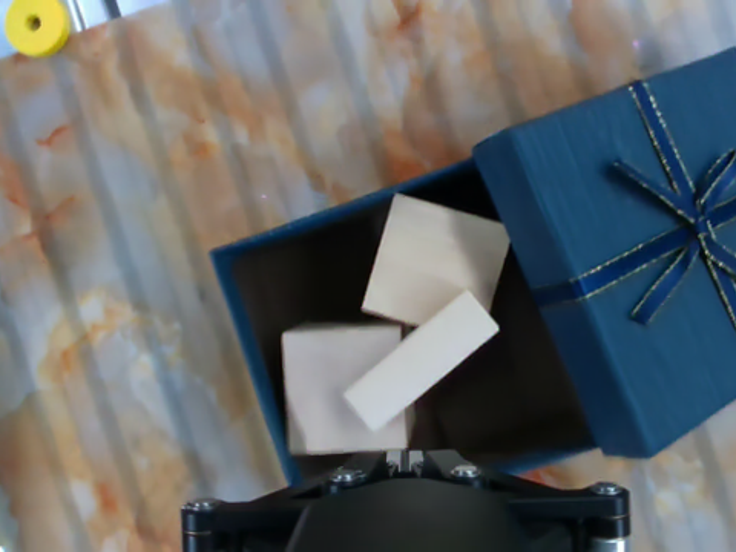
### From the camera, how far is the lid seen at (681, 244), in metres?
about 0.307m

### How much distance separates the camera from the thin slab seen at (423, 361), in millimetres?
about 319mm

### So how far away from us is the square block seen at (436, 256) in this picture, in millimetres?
about 333mm

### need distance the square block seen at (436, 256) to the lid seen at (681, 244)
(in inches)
about 4.4in

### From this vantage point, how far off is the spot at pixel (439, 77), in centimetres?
about 39.0cm

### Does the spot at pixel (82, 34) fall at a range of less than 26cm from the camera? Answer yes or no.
no

